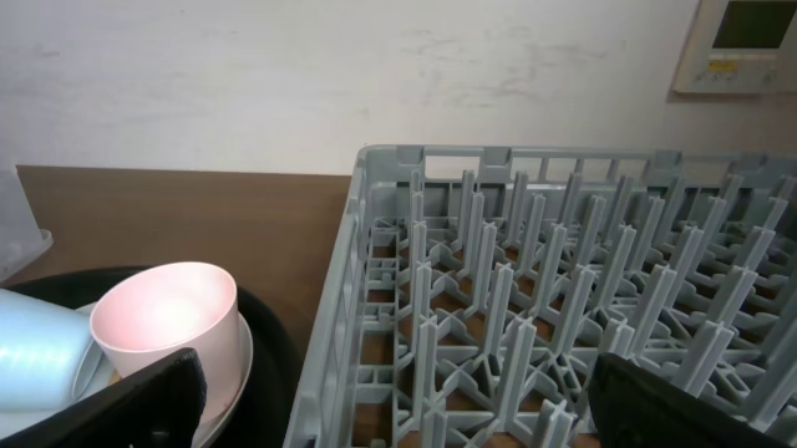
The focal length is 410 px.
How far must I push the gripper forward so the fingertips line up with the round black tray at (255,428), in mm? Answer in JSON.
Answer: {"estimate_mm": 108}
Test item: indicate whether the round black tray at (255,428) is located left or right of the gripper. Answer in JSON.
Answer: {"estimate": "left"}
